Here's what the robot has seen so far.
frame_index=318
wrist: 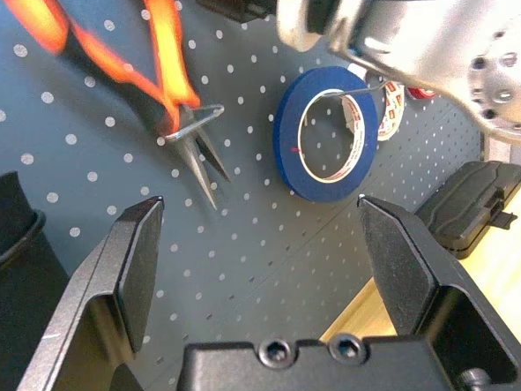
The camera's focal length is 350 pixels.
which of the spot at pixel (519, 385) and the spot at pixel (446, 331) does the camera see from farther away spot at pixel (446, 331)
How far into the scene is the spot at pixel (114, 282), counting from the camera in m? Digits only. 0.081
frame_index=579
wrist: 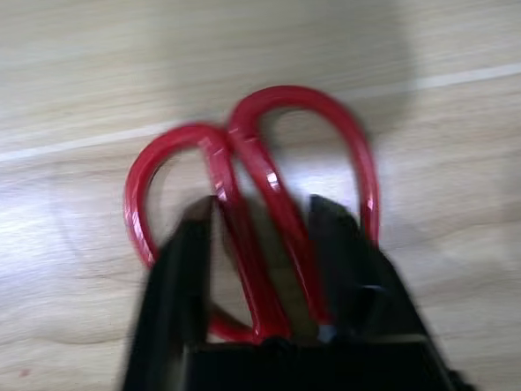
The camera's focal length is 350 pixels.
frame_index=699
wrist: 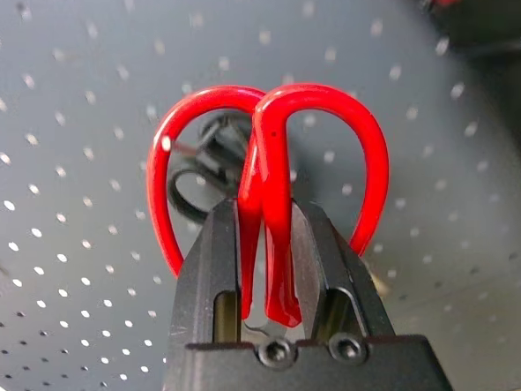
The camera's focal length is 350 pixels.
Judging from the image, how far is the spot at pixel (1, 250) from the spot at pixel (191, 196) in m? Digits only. 0.127
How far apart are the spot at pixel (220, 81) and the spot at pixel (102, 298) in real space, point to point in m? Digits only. 0.159
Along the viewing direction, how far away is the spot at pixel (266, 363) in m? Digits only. 0.059
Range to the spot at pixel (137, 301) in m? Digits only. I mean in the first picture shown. 0.093
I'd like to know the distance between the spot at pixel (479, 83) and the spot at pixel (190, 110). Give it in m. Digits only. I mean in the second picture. 0.110
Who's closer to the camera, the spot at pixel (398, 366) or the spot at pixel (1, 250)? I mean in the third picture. spot at pixel (398, 366)
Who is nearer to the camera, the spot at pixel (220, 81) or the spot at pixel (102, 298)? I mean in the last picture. spot at pixel (220, 81)
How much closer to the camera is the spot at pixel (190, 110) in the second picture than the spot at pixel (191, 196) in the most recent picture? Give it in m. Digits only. 0.059
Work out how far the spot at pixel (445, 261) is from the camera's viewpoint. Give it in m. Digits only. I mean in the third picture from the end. 0.088
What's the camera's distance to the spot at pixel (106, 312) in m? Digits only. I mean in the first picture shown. 0.080
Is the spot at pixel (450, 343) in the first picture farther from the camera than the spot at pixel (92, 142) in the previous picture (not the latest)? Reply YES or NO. NO
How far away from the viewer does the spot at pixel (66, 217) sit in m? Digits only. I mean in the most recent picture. 0.199
